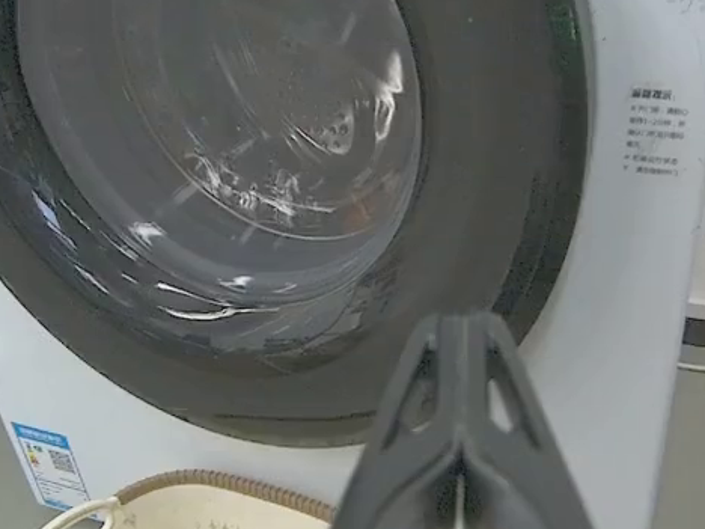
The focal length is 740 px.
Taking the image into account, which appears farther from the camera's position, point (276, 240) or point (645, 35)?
point (276, 240)

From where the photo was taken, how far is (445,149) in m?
0.40

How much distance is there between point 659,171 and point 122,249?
39.0cm

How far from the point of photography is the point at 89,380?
66.9cm

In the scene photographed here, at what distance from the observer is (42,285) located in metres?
0.58

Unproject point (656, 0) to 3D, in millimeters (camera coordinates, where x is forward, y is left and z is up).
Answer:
(349, -148, 129)

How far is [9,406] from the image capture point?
738 mm

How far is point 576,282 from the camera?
0.43 metres

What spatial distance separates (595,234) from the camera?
1.354 feet

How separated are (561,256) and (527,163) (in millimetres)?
52

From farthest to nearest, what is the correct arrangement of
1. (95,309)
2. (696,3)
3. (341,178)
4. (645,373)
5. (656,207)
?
1. (95,309)
2. (341,178)
3. (645,373)
4. (656,207)
5. (696,3)

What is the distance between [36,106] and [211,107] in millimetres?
130

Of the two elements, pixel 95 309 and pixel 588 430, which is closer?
pixel 588 430

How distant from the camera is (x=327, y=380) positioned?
19.35 inches

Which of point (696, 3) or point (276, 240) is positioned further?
point (276, 240)

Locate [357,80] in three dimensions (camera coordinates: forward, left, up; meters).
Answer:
(0.464, -0.004, 0.113)

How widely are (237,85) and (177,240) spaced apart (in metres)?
0.14

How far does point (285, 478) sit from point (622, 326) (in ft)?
1.06

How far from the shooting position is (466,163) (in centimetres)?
39.4

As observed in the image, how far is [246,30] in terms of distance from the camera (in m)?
0.49

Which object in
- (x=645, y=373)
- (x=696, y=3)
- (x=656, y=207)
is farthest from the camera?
(x=645, y=373)

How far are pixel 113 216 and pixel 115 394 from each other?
170mm

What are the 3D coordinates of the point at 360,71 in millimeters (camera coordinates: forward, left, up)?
(461, -6, 118)
